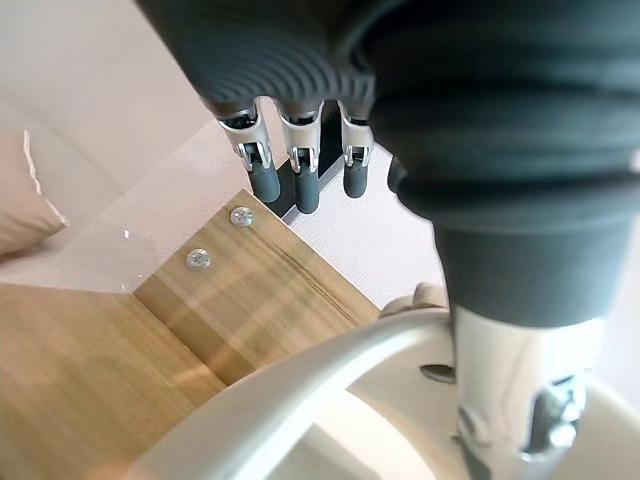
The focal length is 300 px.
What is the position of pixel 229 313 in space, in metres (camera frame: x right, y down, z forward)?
(-0.037, 0.024, 0.111)

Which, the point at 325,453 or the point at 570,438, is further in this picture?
the point at 325,453

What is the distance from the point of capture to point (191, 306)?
111 millimetres

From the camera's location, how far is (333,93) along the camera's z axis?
0.242 ft

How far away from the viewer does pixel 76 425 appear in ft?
0.209

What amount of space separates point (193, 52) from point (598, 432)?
0.163m

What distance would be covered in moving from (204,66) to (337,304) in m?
0.087

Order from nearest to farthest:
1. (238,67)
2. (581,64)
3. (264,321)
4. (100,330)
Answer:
1. (581,64)
2. (238,67)
3. (100,330)
4. (264,321)

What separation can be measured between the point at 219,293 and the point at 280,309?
23 millimetres

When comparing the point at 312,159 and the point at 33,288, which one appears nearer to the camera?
the point at 33,288

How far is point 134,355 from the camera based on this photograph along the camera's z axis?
92mm

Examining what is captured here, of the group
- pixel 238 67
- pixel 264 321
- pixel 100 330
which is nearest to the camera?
pixel 238 67

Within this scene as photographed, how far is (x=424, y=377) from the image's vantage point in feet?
0.274

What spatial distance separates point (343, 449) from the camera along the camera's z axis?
14.1 centimetres

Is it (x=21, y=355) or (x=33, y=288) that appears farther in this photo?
(x=33, y=288)

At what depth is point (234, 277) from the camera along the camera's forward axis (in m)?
0.115

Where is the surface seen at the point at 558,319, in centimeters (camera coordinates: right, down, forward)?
(3.9, 1.2, 5.1)

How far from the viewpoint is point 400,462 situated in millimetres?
140

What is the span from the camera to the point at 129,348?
93mm

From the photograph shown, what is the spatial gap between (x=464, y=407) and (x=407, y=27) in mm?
72

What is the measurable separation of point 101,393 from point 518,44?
10.9 centimetres

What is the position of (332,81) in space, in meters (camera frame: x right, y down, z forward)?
(0.001, -0.038, 0.069)

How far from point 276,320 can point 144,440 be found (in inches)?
2.01
